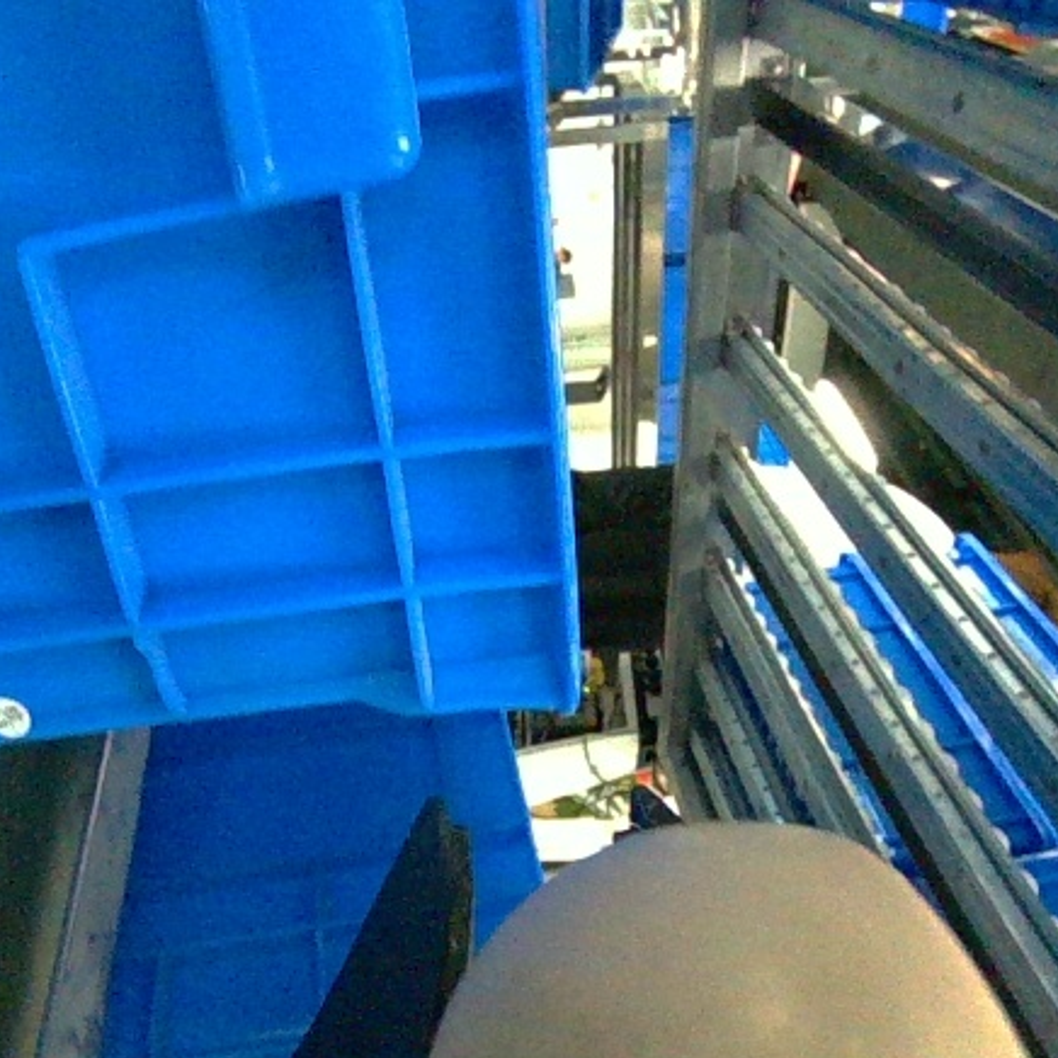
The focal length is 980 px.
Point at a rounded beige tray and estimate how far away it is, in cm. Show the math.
Location: (736, 1005)
Edge pixels: (457, 993), (993, 993)
Apparent span = 993 - 457 = 536 px
Real span ≈ 4.0 cm
Distance = focal length × real span / apparent span = 980 × 4.0 / 536 = 7.3 cm
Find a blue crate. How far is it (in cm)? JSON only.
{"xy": [132, 365], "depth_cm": 16.2}
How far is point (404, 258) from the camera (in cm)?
15.6
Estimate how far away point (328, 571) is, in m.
0.182
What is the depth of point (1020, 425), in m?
0.598
